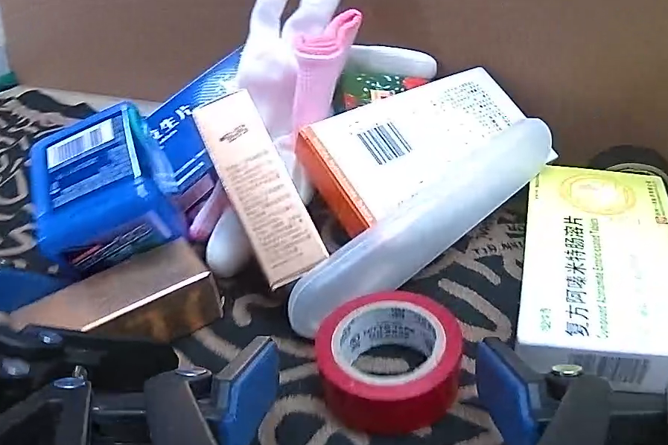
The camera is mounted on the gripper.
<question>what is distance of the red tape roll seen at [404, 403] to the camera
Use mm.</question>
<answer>150</answer>
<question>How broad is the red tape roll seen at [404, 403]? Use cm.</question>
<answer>4.2</answer>
